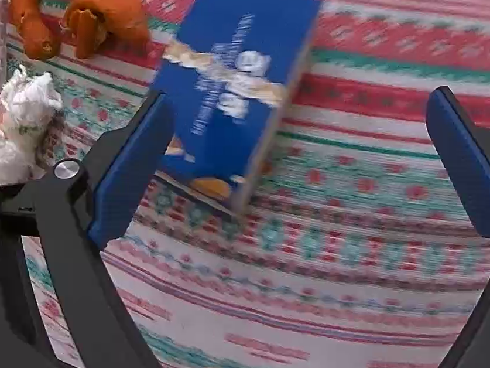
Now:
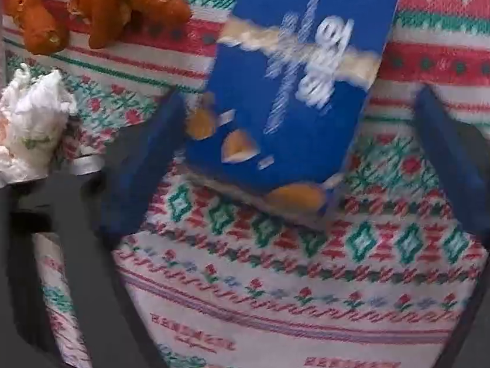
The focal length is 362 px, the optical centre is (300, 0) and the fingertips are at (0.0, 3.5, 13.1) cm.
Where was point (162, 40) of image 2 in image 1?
[129, 56]
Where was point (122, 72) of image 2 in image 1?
[97, 79]
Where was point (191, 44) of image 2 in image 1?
[150, 61]
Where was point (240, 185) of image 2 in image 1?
[172, 173]
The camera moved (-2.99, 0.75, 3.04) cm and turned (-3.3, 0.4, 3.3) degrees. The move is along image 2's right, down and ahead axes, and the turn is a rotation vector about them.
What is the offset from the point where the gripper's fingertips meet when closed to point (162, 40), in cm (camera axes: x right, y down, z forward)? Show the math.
Same point in image 1: (129, 56)
Lens distortion: too large to triangulate
Depth ~ 13.8 cm
Right of the camera ~ -5.6 cm
Down from the camera ~ 1.6 cm
Offset = (right, down, depth) - fingertips = (-5.6, 1.6, 13.8) - (0.0, 3.5, 13.1) = (-5.6, -1.9, 0.7) cm
If I closed now, would that point be between the fingertips? no
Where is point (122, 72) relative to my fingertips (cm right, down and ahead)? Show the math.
Same point in image 1: (97, 79)
Lens distortion: too large to triangulate
Depth ~ 13.7 cm
Right of the camera ~ -7.5 cm
Down from the camera ~ 3.1 cm
Offset = (right, down, depth) - fingertips = (-7.5, 3.1, 13.7) - (0.0, 3.5, 13.1) = (-7.5, -0.4, 0.6) cm
If I closed now, would that point be between the fingertips? no
